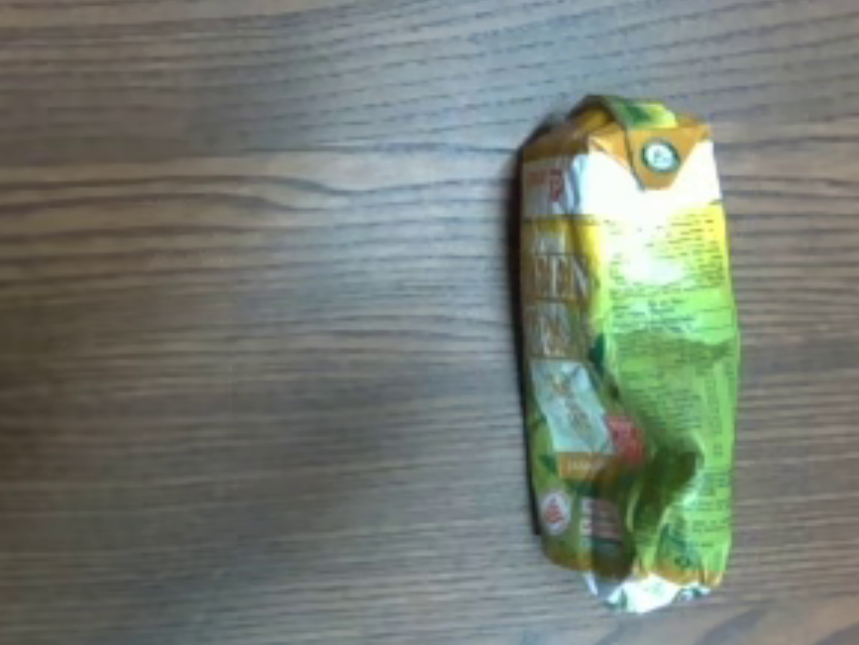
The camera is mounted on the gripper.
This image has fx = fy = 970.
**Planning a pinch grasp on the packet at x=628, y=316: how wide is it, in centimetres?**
6.3 centimeters.

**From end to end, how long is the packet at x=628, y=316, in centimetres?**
14.2 centimeters.

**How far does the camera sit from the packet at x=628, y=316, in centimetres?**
25.8 centimeters.

